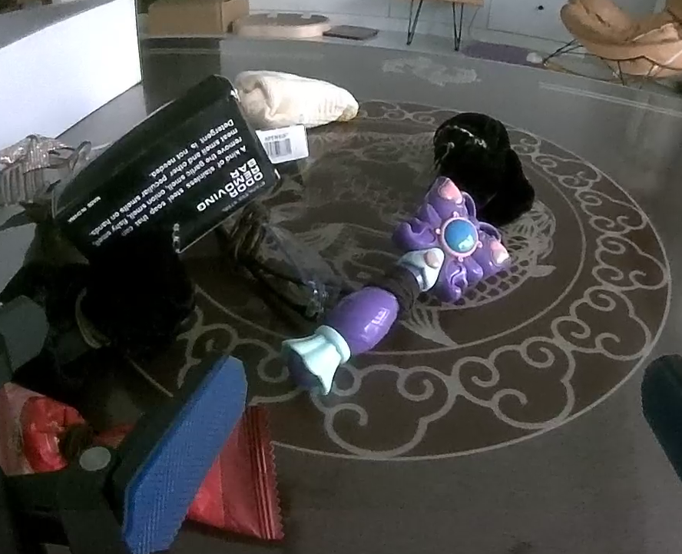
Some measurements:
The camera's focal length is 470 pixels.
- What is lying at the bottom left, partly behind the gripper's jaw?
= A shiny red packet
- I want the one farther from the camera, the purple toy wand at (x=425, y=262) or the cream pouch at (x=294, y=101).
= cream pouch
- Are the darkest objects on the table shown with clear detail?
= No, the black fuzzy items are so dark that most of their detail is lost.
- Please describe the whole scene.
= Several items are scattered on a dark tabletop decorated with a round, pale swirling pattern, including a purple toy wand, a black printed box, a red packet and some dark fuzzy things. Parts of a gripper with a blue pad show at the edges. Some furniture and a cardboard box can be seen in the background.
- Estimate the distance that separates the red packet at (x=236, y=485) and the purple toy wand at (x=425, y=262). In millimetres, please.
= 126
